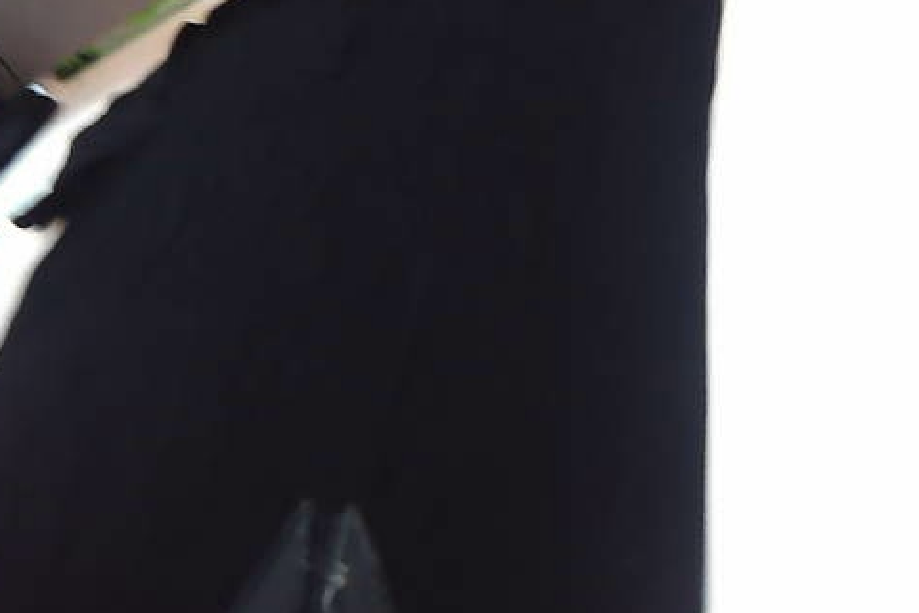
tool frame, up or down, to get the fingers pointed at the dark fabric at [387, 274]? Down.
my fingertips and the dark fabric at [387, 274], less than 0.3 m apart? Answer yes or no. Yes.
